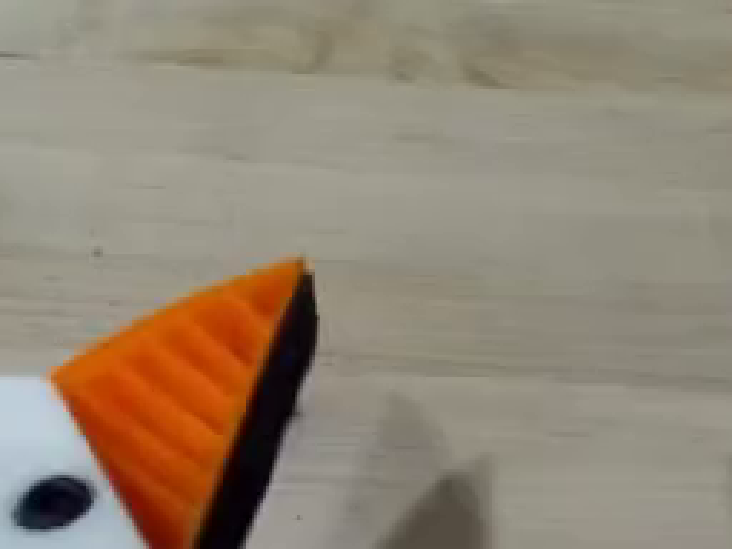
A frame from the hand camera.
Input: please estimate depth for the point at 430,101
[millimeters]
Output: It's 475 mm away.
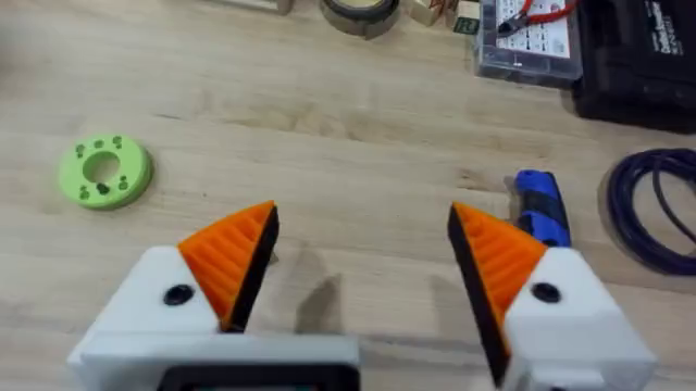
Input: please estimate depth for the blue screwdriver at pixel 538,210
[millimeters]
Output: It's 430 mm away.
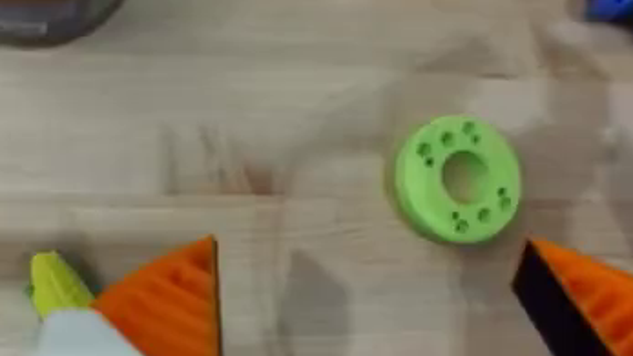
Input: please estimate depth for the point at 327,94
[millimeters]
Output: It's 465 mm away.
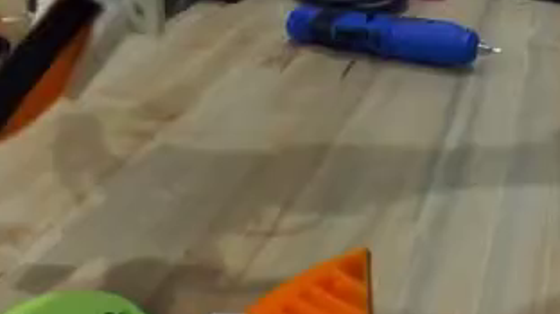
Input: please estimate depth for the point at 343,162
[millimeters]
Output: It's 529 mm away.
